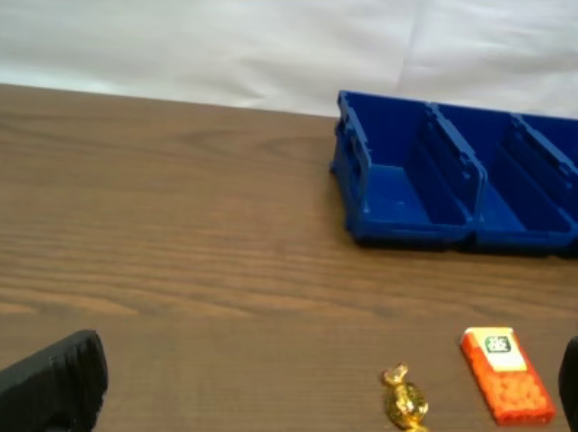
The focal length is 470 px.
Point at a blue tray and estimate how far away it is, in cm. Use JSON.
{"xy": [460, 176], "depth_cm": 40.4}
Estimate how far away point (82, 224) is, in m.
0.369
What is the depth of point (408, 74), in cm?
60.6
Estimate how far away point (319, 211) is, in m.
0.439
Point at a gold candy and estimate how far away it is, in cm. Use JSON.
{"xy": [406, 405], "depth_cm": 27.4}
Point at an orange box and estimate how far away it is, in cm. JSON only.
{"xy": [516, 394], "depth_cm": 28.8}
